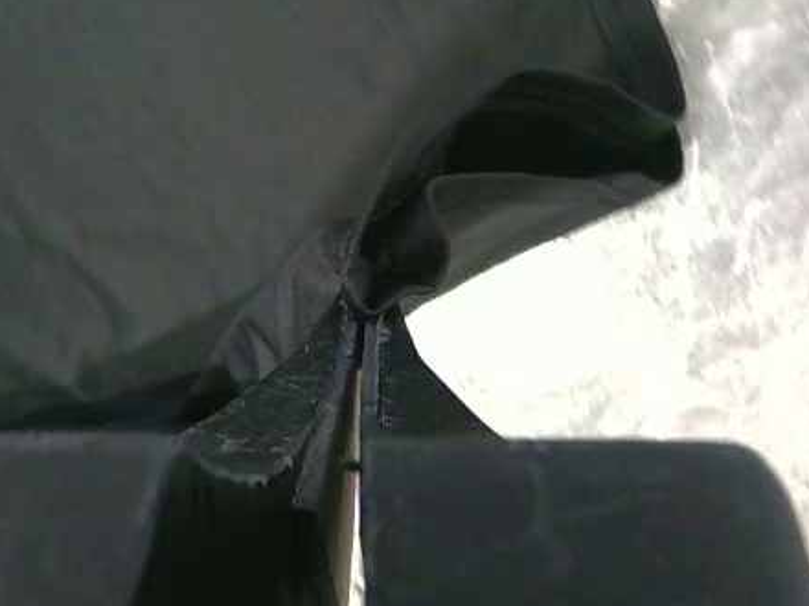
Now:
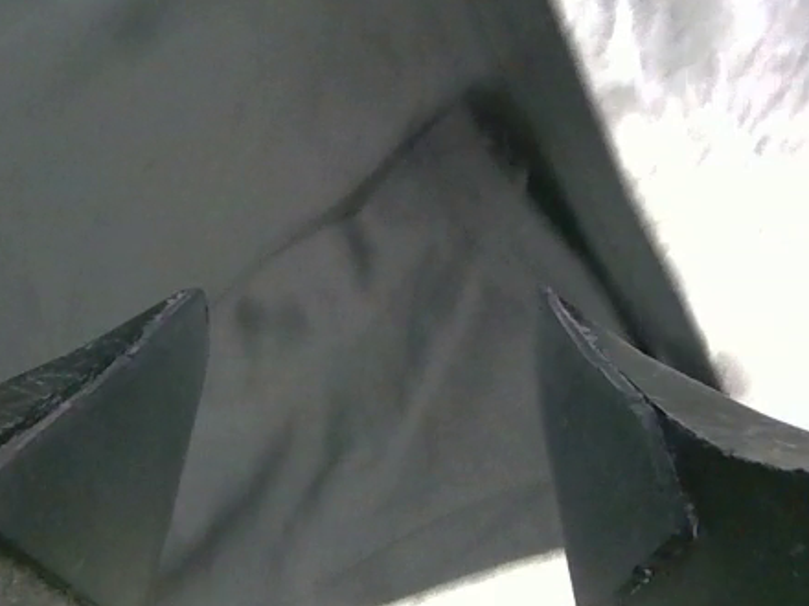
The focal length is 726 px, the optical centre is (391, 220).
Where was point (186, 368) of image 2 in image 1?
on the gripper
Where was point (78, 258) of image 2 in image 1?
out of view
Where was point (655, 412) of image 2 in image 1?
on the gripper
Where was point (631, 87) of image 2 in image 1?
out of view
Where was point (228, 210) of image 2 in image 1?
out of view
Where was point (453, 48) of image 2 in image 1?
out of view
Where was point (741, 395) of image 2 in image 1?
[694, 63]
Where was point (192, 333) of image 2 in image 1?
on the gripper
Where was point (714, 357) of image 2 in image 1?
[665, 19]
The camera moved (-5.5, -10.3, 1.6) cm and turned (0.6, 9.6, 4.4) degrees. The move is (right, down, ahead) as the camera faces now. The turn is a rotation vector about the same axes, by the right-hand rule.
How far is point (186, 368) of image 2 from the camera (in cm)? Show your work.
In image 1: it moves with the camera, so can't triangulate
Estimated depth ≈ 13.4 cm
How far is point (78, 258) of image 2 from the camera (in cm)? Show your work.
In image 1: out of view, so can't triangulate
Estimated depth ≈ 22.9 cm
